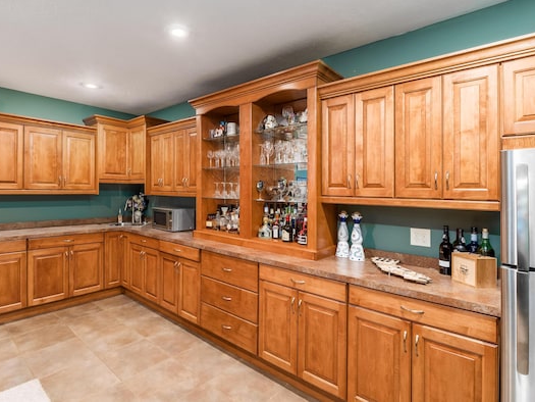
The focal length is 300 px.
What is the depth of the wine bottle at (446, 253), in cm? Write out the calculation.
Endpoints: (447, 225), (443, 274)
True span: about 32.7 cm
Span in the image = sqrt((447 - 443)^2 + (274 - 225)^2) = 49 px
Distance = focal length * true span / span in the image = 300 * 32.7 / 49 = 200.2 cm
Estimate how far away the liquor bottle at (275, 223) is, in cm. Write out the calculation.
Endpoints: (276, 211), (275, 239)
True span: about 25.9 cm
Span in the image = sqrt((276 - 275)^2 + (239 - 211)^2) = 28 px
Distance = focal length * true span / span in the image = 300 * 25.9 / 28 = 277.5 cm
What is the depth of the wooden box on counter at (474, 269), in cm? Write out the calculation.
Endpoints: (451, 269), (497, 269)
True span: about 26.5 cm
Span in the image = 497 - 451 = 46 px
Distance = focal length * true span / span in the image = 300 * 26.5 / 46 = 172.8 cm
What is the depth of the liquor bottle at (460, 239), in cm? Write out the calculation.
Endpoints: (460, 228), (460, 252)
True span: about 15.7 cm
Span in the image = 252 - 228 = 24 px
Distance = focal length * true span / span in the image = 300 * 15.7 / 24 = 196.2 cm
